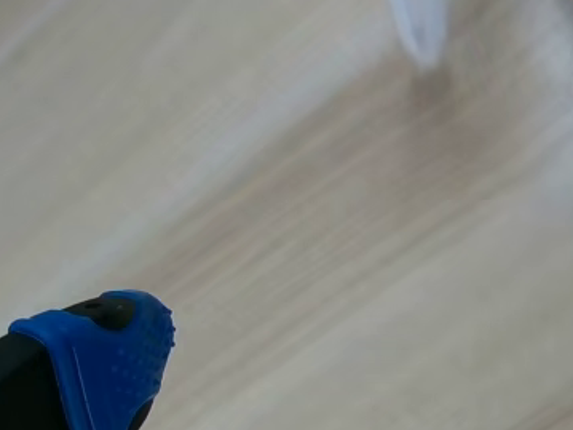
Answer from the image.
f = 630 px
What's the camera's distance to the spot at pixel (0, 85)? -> 0.353m
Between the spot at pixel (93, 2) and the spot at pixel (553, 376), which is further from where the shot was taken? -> The spot at pixel (93, 2)
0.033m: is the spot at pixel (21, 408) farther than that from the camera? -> Yes
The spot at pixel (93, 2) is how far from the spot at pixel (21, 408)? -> 0.291m
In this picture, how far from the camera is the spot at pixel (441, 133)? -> 0.234m
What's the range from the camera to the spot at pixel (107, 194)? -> 0.302m
